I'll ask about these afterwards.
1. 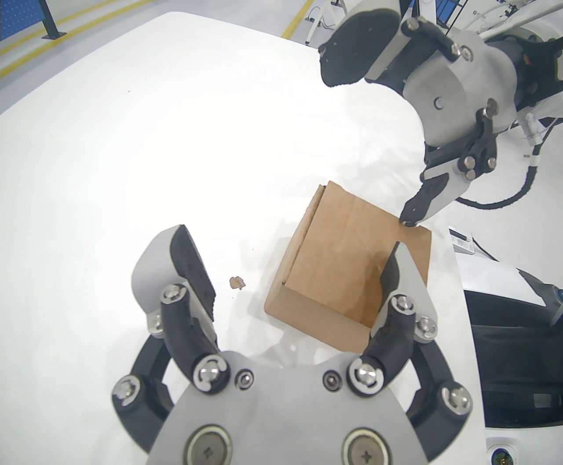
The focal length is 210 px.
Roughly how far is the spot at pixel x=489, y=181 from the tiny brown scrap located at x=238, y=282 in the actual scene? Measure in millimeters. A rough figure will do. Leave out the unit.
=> 2199
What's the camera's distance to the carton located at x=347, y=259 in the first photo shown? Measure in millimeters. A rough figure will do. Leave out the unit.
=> 119
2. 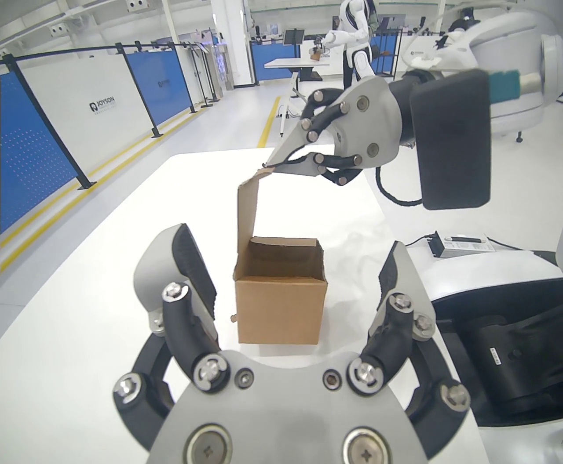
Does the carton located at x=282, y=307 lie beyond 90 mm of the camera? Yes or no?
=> yes
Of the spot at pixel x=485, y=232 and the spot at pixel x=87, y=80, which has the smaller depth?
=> spot at pixel x=485, y=232
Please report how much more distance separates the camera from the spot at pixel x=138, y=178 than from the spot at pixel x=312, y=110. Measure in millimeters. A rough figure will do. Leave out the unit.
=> 1950
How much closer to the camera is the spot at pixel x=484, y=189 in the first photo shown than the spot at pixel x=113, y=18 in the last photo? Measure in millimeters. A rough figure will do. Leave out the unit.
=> 2093
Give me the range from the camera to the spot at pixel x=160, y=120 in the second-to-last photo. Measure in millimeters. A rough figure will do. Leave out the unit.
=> 263
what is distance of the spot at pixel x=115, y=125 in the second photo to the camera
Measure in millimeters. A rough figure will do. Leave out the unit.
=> 2369
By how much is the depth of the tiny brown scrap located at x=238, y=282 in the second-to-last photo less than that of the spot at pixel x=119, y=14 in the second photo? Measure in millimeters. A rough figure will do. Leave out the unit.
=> 3422
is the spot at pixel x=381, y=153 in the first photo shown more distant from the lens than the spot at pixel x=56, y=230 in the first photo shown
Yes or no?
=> yes
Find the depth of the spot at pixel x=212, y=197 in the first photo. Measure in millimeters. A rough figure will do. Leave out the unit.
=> 223
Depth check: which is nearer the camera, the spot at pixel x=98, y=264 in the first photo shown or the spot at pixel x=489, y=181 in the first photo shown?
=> spot at pixel x=98, y=264 in the first photo shown
